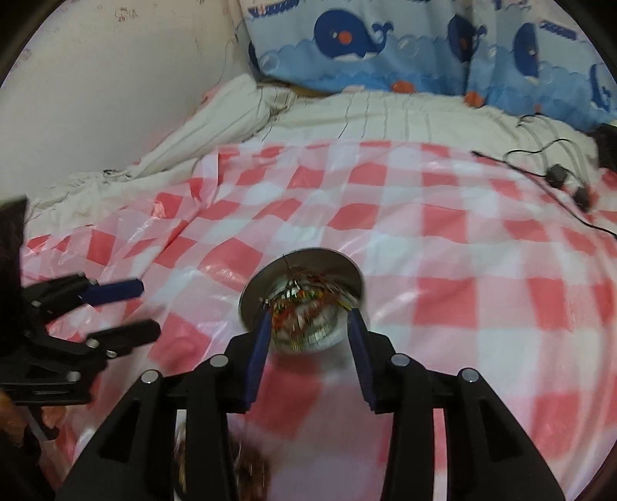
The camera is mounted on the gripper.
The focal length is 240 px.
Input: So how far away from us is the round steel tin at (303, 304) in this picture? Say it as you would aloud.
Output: Twenty centimetres
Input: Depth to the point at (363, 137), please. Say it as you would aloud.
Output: Fifty-one centimetres
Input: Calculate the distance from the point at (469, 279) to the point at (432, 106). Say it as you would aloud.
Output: Sixty-three centimetres
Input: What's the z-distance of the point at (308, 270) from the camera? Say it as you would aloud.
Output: Twenty-two centimetres
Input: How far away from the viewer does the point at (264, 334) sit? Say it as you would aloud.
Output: Eleven centimetres
